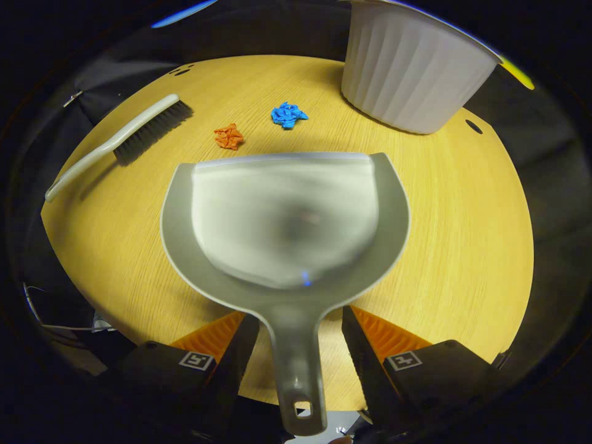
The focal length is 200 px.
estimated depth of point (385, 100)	7.5 in
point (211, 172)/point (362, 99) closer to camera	point (211, 172)
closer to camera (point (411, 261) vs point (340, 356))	point (340, 356)
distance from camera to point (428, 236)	7.1 in
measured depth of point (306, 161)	6.9 in
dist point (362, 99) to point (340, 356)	13.7 in
